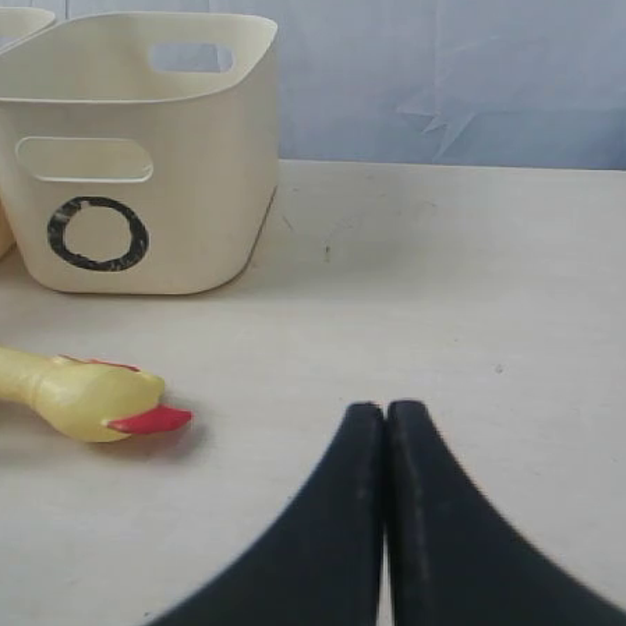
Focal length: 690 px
> How far should the end effector advance along its axis to be level with the chicken located at (95, 400)?
203 millimeters
> The chicken located at (95, 400), relative to the gripper: left side or right side?
left
